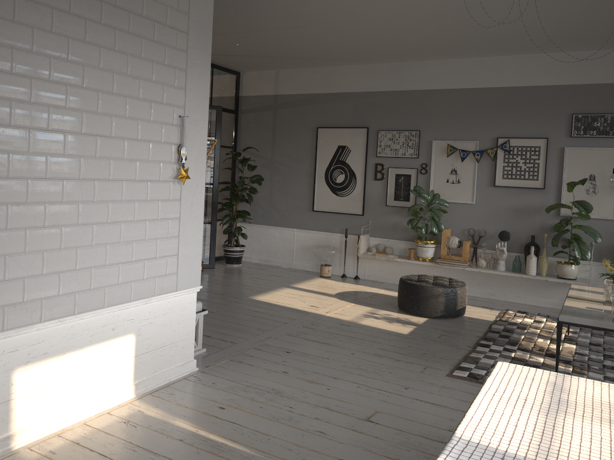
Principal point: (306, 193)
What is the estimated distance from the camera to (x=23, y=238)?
2534 mm

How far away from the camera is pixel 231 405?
10.4 feet

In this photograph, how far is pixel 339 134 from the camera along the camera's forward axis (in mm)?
7603

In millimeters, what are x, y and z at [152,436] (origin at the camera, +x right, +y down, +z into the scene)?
(-805, 1265, 2765)

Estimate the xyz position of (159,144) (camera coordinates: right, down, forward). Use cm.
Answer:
(-91, -30, 326)

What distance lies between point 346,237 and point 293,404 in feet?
14.1

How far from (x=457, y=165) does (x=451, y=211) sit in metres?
0.60

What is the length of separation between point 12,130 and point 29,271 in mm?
679

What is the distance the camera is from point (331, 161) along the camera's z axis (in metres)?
7.66

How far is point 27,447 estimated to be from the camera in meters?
2.59

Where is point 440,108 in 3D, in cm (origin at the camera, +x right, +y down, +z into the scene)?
(174, -111, 691)

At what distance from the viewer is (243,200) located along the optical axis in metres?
7.57

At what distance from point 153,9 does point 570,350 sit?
426 cm

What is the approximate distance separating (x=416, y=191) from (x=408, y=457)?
4276 mm

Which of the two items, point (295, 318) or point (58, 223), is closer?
point (58, 223)

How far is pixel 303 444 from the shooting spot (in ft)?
9.08

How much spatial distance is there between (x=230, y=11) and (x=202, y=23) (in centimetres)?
189

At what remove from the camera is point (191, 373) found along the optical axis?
364 cm

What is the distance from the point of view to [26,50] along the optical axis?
98.2 inches

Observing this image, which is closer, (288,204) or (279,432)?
(279,432)

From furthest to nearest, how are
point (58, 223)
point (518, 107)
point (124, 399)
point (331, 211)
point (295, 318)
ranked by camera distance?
1. point (331, 211)
2. point (518, 107)
3. point (295, 318)
4. point (124, 399)
5. point (58, 223)

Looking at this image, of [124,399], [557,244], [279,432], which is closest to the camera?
[279,432]
